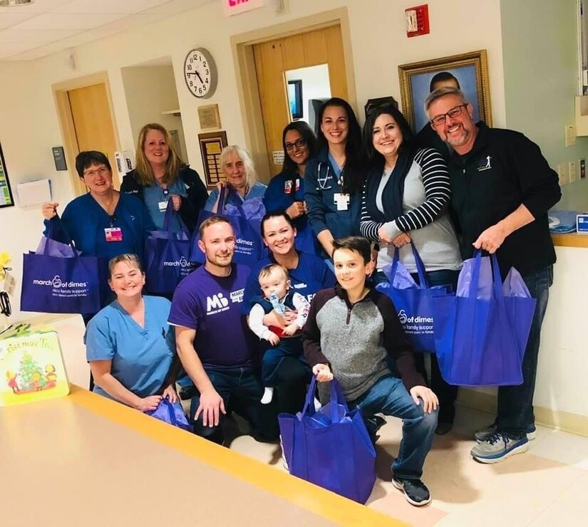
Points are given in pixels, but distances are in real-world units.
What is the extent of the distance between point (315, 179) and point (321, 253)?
14.0 inches

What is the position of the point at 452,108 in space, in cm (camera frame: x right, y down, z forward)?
(58, -57, 233)

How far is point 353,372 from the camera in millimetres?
2377

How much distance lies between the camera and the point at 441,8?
269cm

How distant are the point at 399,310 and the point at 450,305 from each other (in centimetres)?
24

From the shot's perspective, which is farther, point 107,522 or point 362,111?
point 362,111

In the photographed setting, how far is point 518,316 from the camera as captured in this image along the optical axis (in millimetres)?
2266

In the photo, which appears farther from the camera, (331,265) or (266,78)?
(266,78)

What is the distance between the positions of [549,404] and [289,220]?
1.36m

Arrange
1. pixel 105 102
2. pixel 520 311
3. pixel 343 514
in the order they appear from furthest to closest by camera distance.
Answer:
pixel 105 102 → pixel 520 311 → pixel 343 514

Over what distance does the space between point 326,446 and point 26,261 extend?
5.94 feet

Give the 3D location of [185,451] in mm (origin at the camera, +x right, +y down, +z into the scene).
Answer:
(-236, 411, 1390)

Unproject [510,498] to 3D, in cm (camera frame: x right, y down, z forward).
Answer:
(77, 84, 227)

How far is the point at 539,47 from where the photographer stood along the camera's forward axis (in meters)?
2.76

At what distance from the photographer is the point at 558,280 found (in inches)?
101

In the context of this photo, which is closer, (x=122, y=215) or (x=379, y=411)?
(x=379, y=411)

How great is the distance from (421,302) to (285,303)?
22.6 inches

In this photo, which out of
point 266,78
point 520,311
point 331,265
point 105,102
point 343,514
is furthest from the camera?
point 105,102

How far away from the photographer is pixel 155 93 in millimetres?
4824

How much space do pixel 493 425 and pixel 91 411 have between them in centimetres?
176

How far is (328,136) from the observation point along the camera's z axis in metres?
2.82

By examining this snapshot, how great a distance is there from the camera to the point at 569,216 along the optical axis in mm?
2594

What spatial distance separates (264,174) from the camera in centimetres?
389
